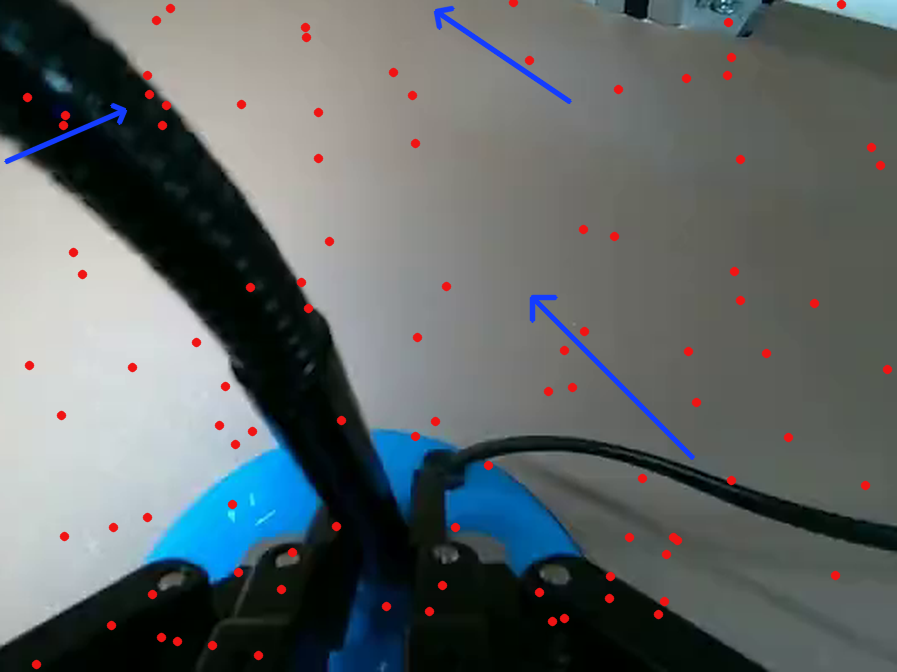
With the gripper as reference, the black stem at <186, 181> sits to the left.
